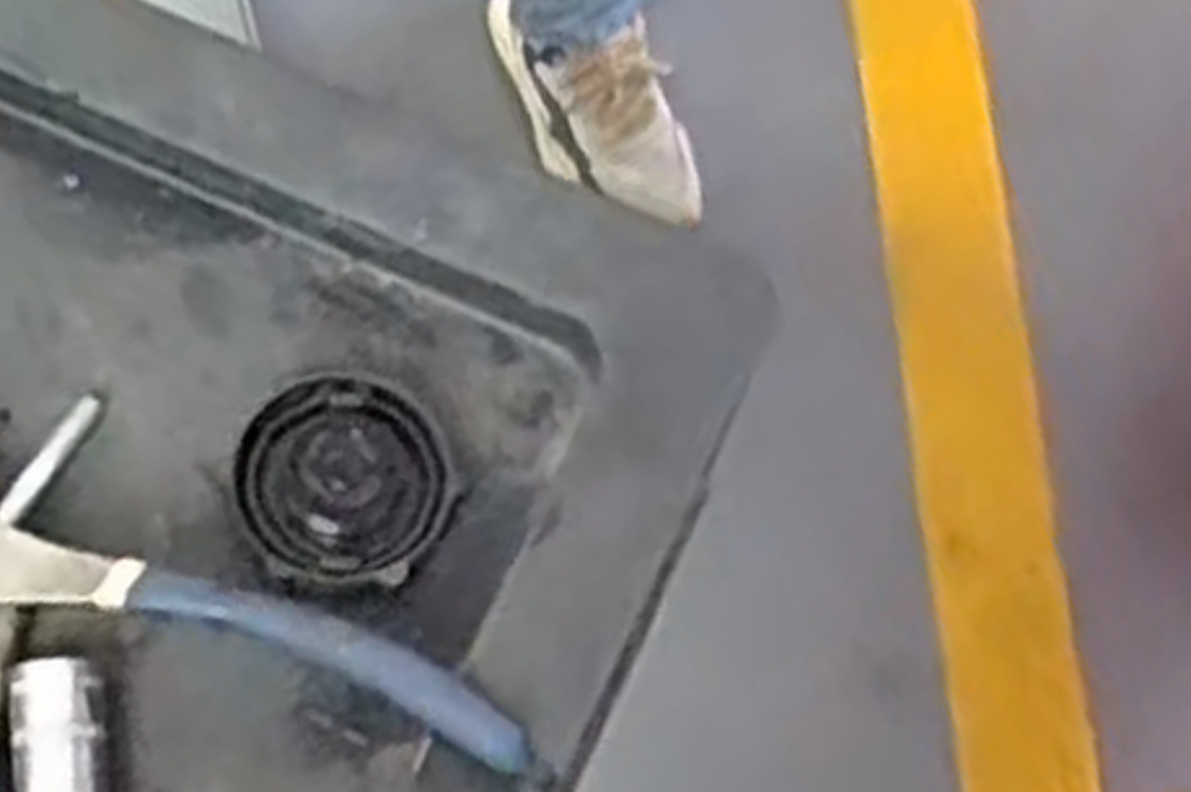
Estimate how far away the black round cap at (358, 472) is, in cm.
50.9
